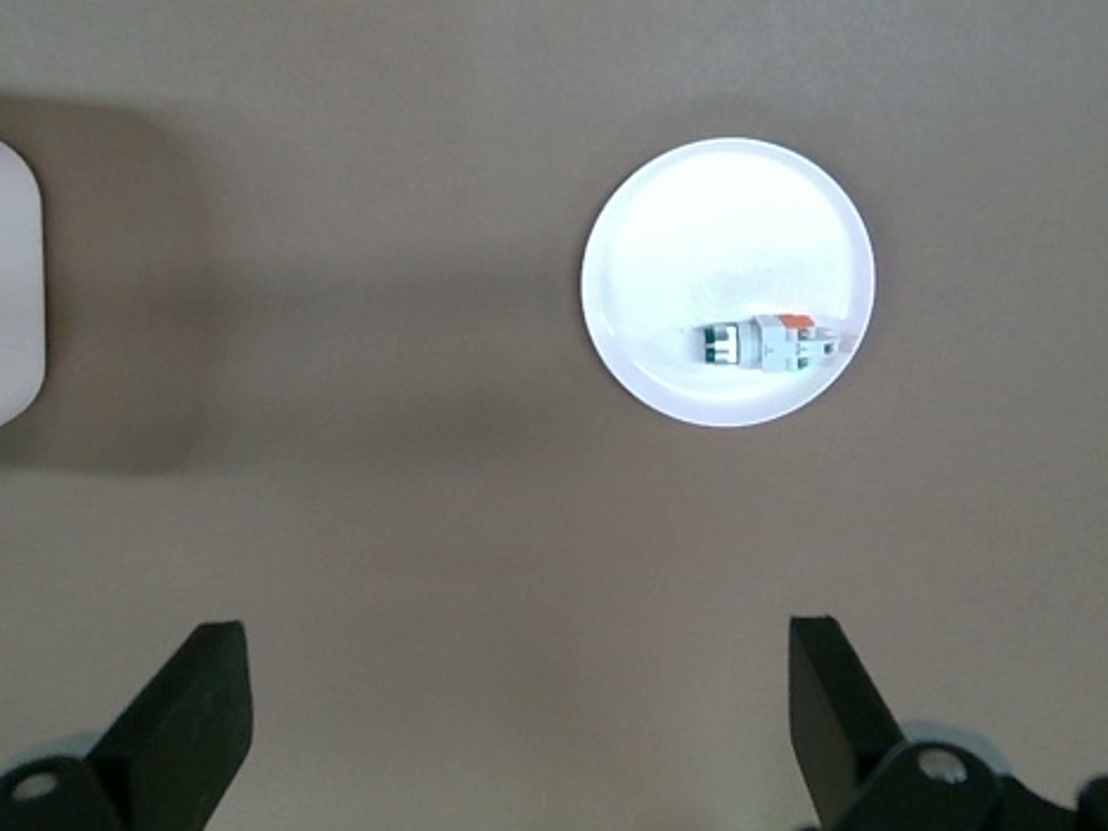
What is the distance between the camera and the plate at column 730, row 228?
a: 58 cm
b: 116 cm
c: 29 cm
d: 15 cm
a
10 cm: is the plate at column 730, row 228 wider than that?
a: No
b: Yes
b
